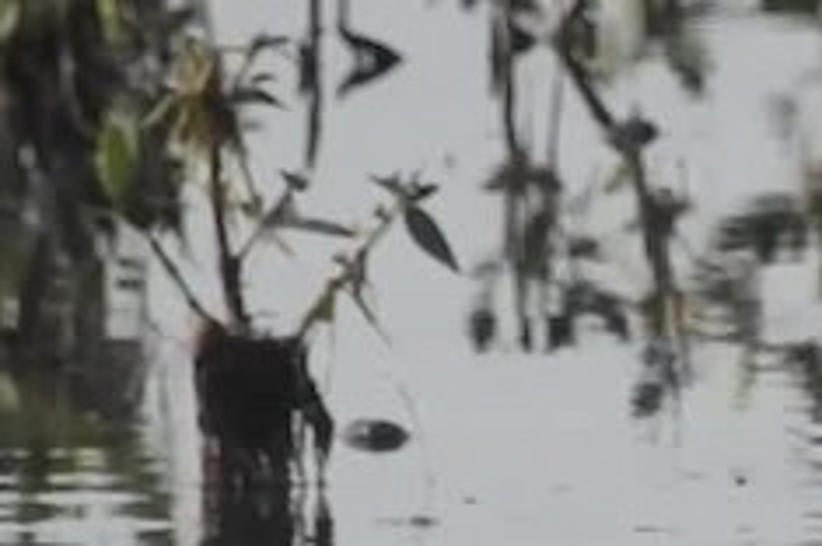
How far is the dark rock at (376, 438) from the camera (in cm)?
2201.6
